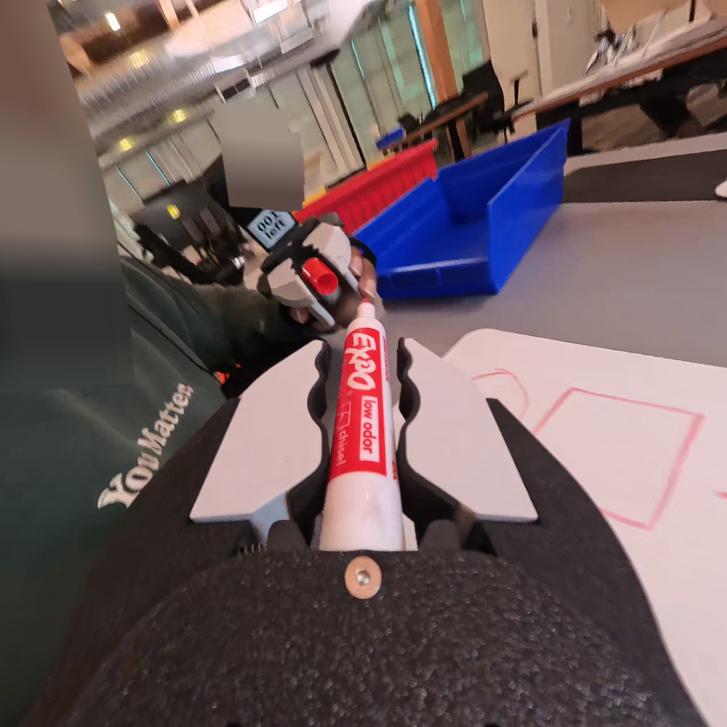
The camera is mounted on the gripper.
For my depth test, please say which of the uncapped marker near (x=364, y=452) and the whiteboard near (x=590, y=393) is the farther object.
whiteboard
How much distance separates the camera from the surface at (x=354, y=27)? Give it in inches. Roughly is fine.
181
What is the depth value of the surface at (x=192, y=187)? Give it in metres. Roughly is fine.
4.76
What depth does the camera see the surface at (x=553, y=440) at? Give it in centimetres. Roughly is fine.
20
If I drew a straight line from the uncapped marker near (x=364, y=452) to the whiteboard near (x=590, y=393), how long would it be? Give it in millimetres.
206
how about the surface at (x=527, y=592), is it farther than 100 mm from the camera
No
